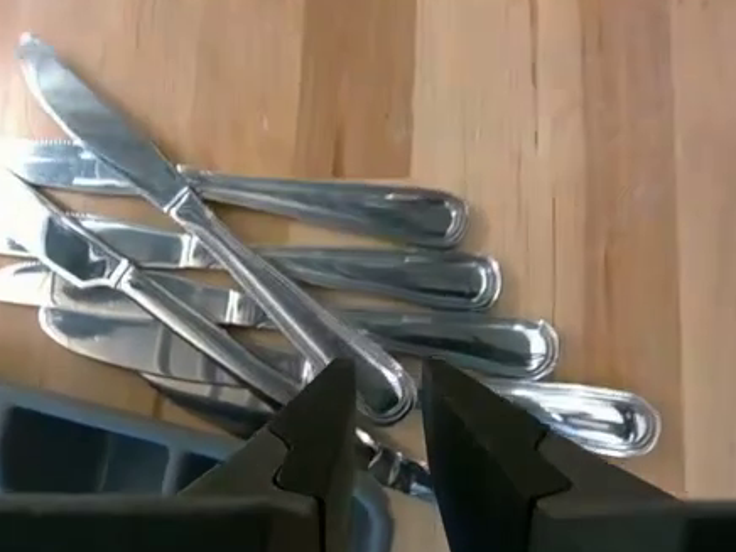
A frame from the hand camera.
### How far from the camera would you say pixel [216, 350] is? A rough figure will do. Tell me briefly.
199 mm.

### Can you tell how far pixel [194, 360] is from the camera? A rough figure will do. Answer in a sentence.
The depth is 200 mm.

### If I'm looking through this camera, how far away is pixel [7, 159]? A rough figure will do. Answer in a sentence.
It's about 225 mm away.

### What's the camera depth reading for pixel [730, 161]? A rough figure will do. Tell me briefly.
Depth: 187 mm.

